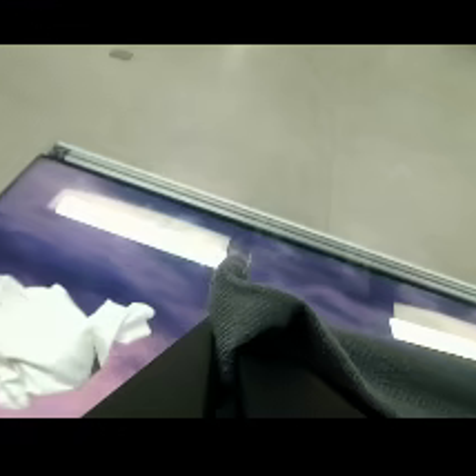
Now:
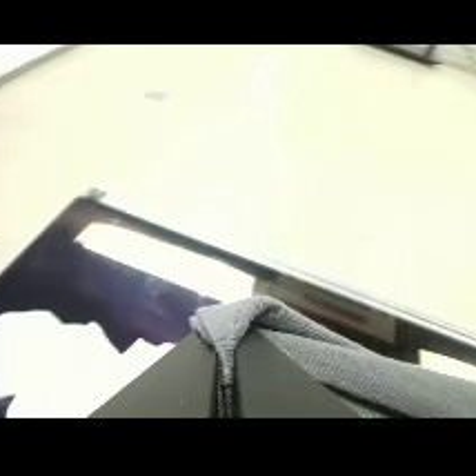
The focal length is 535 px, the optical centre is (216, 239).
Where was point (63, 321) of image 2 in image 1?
[24, 285]
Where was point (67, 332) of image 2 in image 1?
[31, 296]
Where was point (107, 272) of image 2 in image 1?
[73, 232]
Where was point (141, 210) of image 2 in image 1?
[108, 167]
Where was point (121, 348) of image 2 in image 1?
[87, 310]
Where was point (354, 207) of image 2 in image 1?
[331, 162]
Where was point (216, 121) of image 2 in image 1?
[187, 74]
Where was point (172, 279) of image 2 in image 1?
[141, 238]
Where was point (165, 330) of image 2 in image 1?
[135, 291]
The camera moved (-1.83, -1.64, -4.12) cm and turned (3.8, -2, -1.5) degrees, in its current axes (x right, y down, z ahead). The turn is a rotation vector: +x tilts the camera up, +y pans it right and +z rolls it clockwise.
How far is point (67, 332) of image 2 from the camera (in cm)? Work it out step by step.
In image 1: (31, 296)
Lens distortion: small
With the camera's turn undone = (31, 296) rotated by (-3.8, 2, 1.5) degrees = (48, 327)
Parallax in x = 48 − 67 = -19 px
Pixels from centre = 48 − 216 = -168 px
Depth = (focal length × move right − pixels from centre × move ahead) / parallax = (535 × (-1.83) − (-168) × (-4.12)) / (-19) = (-979.05 − 692.16) / (-19) = -1671.21 / (-19) = 88.0 cm
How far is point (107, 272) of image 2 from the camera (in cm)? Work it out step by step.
In image 1: (73, 232)
Lens distortion: small
With the camera's turn undone = (73, 232) rotated by (-3.8, 2, 1.5) degrees = (92, 264)
Parallax in x = 92 − 107 = -15 px
Pixels from centre = 92 − 216 = -124 px
Depth = (focal length × move right − pixels from centre × move ahead) / parallax = (535 × (-1.83) − (-124) × (-4.12)) / (-15) = (-979.05 − 510.88) / (-15) = -1489.93 / (-15) = 99.3 cm
